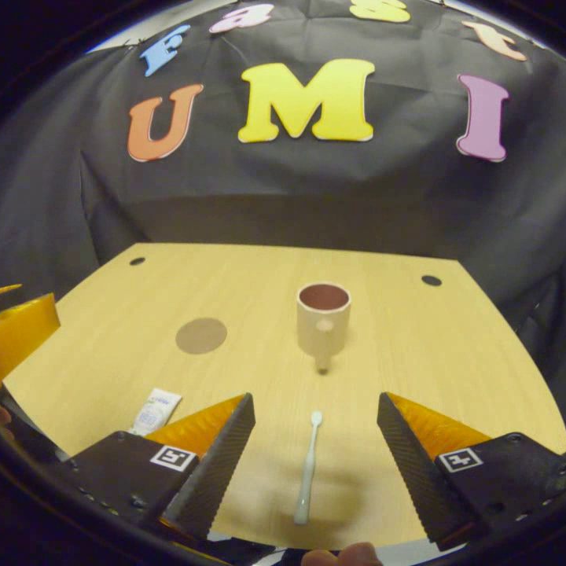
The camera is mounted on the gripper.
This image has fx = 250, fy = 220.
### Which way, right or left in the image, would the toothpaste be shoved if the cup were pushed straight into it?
left

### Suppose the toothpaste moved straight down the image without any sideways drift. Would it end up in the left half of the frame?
yes

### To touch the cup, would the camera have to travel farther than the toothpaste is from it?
yes

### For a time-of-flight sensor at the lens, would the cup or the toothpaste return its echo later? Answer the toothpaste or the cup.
the cup

